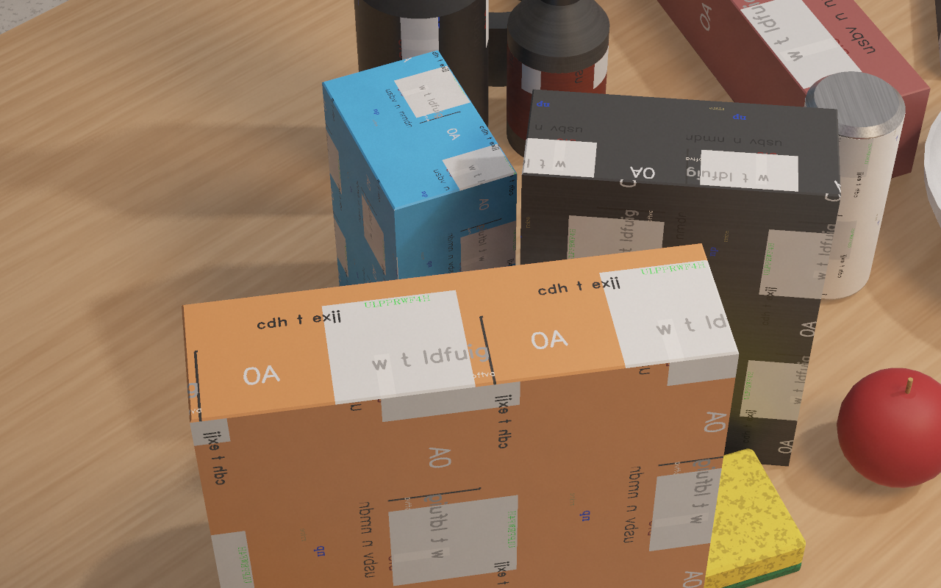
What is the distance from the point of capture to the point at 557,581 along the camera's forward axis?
0.769 meters

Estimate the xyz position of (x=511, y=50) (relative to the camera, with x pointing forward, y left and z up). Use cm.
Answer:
(111.2, -2.4, 14.6)

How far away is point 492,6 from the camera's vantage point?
4.143 feet

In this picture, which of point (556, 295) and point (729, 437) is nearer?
point (556, 295)

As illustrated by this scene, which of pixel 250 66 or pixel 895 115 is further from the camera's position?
pixel 250 66

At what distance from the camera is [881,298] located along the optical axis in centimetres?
107.8

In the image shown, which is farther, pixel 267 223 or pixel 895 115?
pixel 267 223

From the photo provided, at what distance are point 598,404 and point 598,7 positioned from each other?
1.543 ft

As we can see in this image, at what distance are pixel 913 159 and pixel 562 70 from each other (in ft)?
0.742

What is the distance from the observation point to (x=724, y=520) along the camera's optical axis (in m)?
0.943

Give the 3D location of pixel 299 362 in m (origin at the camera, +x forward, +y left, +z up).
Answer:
(0.676, 0.062, -0.025)

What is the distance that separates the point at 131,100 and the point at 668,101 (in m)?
0.441

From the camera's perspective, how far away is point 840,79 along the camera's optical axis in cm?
100.6

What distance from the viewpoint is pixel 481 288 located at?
2.297 ft

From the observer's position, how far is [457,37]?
1.035m

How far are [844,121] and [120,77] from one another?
488 millimetres

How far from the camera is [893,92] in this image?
3.273 feet
